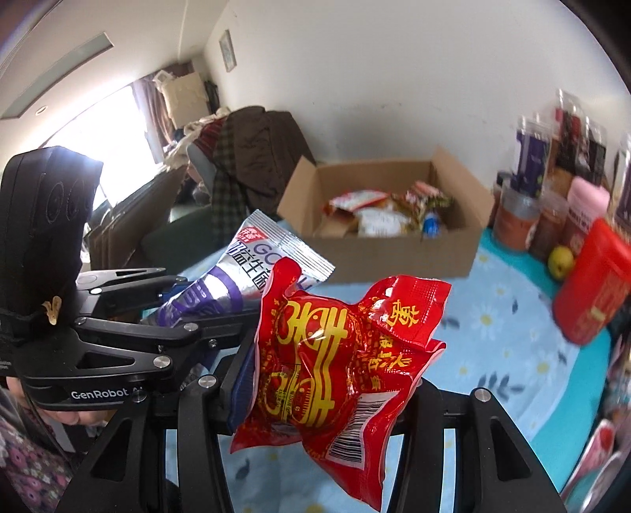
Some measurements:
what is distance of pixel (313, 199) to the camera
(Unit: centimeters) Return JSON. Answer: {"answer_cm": 38.9}
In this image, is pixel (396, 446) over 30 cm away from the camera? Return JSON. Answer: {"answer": false}
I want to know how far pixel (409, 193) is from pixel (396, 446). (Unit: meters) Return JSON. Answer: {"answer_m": 0.331}
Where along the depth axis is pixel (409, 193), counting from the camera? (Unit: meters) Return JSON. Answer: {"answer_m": 0.337}
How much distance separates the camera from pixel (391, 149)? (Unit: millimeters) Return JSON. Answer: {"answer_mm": 700}
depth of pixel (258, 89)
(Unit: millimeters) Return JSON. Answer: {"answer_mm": 1272}
